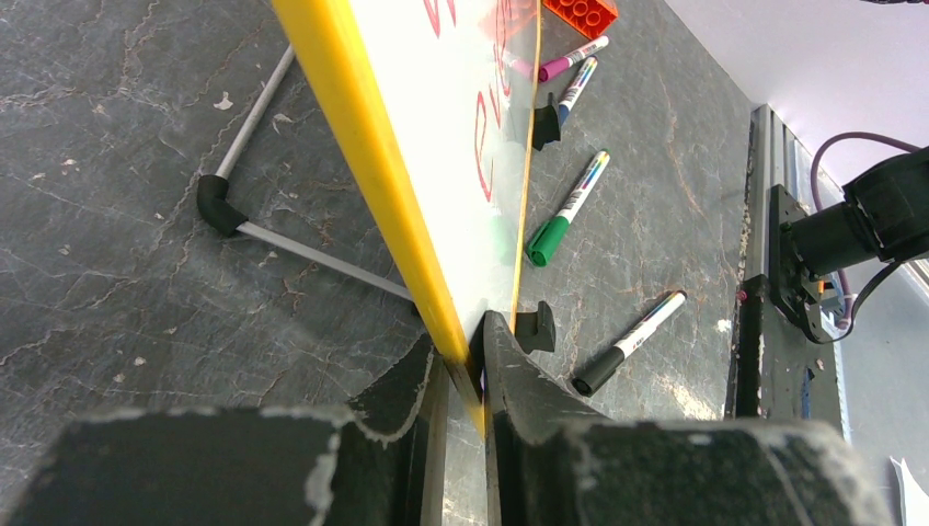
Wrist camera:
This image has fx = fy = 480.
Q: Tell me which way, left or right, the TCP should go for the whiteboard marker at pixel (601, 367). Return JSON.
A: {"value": "right"}
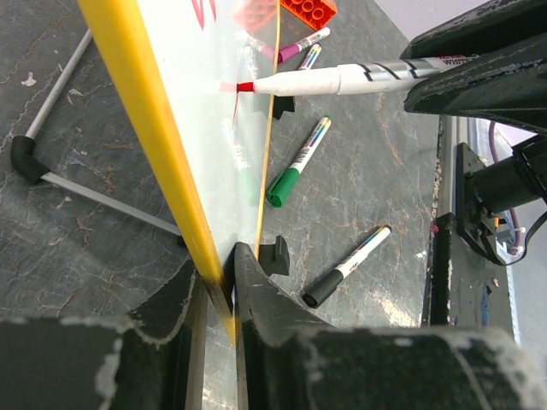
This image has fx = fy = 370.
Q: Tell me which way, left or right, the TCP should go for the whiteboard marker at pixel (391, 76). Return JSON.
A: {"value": "right"}
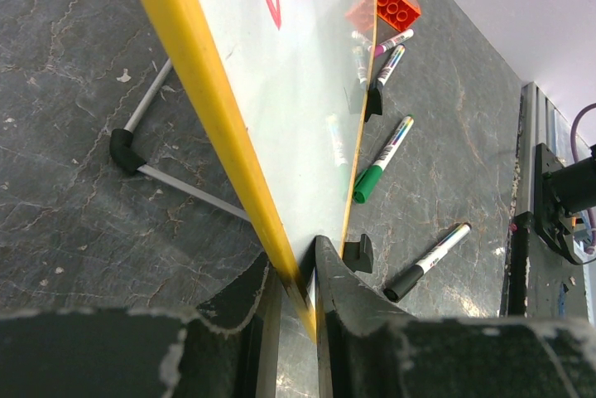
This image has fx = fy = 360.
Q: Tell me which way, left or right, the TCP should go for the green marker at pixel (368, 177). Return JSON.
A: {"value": "right"}
